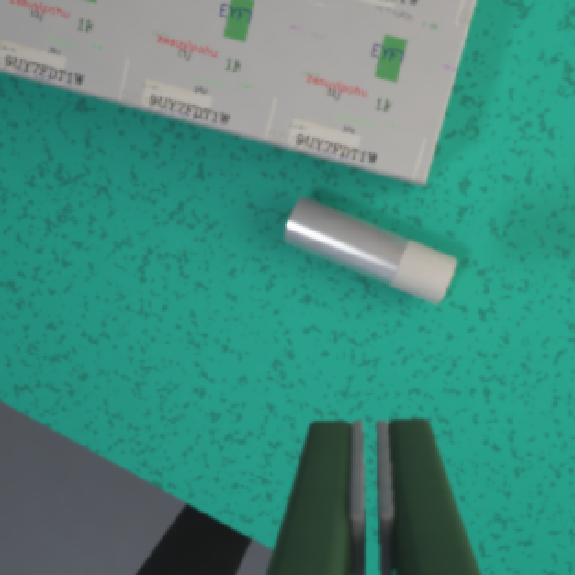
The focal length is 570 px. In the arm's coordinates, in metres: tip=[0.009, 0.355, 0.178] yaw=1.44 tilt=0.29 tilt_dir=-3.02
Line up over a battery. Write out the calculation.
Battery: pixel (370, 250)
Spot straight below the gripper: (389, 325)
Gap right in the picture ≈ -0.006 m
Gap up in the picture ≈ 0.037 m
Picture right, in the arm's axes = (cos(yaw), sin(yaw)) = (cos(1.44), sin(1.44)) = (0.130, 0.991)
Picture up, in the arm's axes = (-sin(yaw), cos(yaw)) = (-0.991, 0.130)
Move = gap right * picture right + gap up * picture up = -0.006 * (0.130, 0.991) + 0.037 * (-0.991, 0.130) = (-0.037, -0.001) m
New position = tip + move = (0.009, 0.355) + (-0.037, -0.001) = (-0.028, 0.354) m
Distance to move = sqrt((-0.037)^2 + (-0.001)^2) = 0.037 m
Lined up before moving (within 0.02 m)? 0.037 >= 0.02, so no
